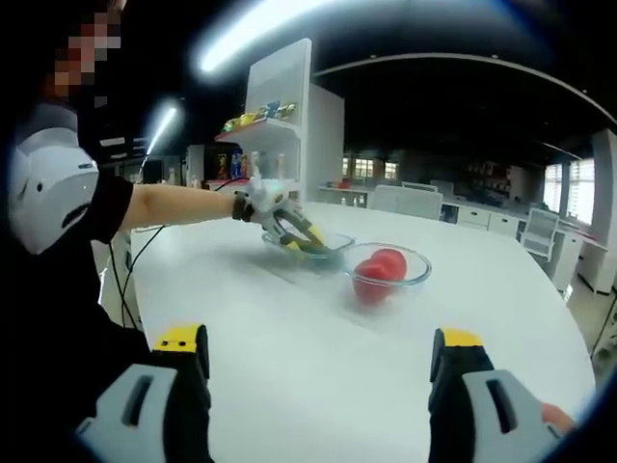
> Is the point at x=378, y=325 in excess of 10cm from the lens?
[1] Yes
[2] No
1
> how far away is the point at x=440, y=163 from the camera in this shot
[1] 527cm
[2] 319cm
2
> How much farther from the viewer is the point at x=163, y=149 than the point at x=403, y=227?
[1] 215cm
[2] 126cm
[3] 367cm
3
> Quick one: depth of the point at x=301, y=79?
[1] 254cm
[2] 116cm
2
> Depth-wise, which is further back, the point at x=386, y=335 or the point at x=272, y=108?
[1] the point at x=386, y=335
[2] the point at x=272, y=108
2
